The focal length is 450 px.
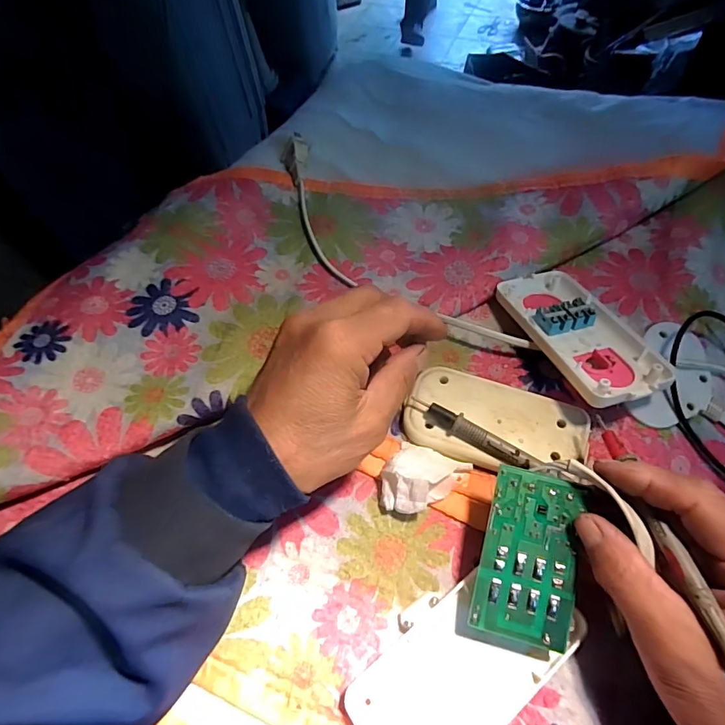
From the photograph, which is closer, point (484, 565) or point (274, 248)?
point (484, 565)

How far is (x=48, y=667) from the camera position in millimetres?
206

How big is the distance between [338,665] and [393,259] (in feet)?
0.914

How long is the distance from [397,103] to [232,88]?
1.403 metres

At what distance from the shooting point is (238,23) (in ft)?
5.171

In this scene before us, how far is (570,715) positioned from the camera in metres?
0.224

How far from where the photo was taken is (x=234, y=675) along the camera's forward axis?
24.3 centimetres

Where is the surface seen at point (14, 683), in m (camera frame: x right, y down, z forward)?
(-0.152, 0.141, 0.202)

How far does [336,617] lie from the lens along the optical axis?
0.255m

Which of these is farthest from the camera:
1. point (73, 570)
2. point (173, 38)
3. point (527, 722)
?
point (173, 38)

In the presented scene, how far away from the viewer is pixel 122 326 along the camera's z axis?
1.075 feet

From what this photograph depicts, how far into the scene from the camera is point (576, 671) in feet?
0.754

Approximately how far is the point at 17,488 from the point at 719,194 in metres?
0.545

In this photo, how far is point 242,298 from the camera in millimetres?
343

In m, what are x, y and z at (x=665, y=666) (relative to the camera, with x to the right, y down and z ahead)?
(0.128, 0.128, 0.182)

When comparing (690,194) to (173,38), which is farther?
(173,38)

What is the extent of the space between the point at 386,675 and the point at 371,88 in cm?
53.5

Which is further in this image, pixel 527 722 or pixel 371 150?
pixel 371 150

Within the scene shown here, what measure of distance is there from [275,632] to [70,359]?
22.0 centimetres

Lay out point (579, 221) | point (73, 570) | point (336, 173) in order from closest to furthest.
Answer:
point (73, 570) → point (579, 221) → point (336, 173)

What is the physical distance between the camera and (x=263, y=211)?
15.34 inches

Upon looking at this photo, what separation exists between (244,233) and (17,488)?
23.2 cm

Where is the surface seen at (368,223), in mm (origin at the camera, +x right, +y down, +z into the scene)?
(6, -118, 390)
